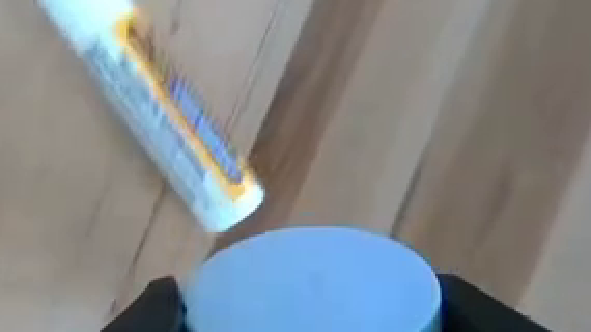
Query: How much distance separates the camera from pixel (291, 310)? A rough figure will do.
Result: 93mm
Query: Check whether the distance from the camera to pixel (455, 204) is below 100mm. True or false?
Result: false
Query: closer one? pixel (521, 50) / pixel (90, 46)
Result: pixel (90, 46)
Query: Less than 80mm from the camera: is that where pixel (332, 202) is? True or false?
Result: false
